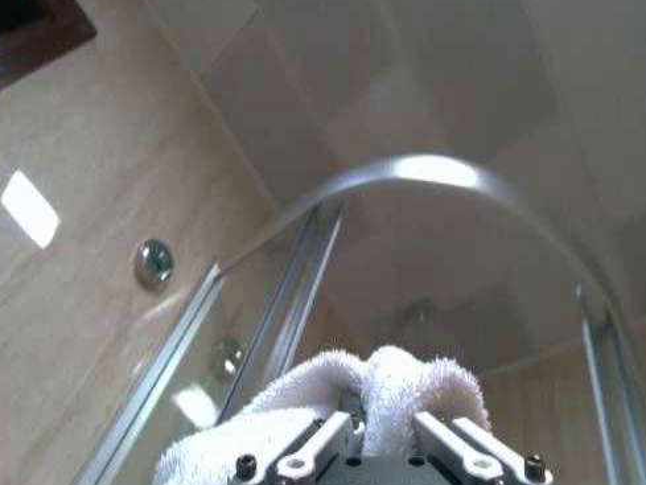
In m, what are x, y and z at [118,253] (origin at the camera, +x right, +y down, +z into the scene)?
(-0.473, 0.019, 1.023)

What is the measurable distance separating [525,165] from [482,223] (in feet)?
0.550

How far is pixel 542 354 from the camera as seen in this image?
4.461ft

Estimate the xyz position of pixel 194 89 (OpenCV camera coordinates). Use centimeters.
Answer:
(-39.1, -35.1, 135.4)

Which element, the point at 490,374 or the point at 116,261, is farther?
the point at 490,374

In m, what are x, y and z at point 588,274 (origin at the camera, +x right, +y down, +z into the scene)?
(0.530, 0.047, 0.816)

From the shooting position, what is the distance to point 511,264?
125.4cm

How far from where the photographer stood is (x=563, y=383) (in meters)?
1.264

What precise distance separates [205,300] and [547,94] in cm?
95.2

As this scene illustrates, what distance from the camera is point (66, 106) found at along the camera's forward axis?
3.393ft

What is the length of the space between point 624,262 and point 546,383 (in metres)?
0.359

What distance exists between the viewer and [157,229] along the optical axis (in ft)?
3.678

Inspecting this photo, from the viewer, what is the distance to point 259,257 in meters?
1.095

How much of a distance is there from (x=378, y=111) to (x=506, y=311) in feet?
2.057

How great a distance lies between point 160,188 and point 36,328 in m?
0.407

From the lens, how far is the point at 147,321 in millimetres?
1024

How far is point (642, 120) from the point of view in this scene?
1.004 meters

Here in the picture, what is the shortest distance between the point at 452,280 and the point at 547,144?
41.7 cm

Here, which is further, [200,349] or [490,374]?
[490,374]

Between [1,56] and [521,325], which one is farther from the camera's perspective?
[521,325]

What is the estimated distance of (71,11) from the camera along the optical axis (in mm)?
1098
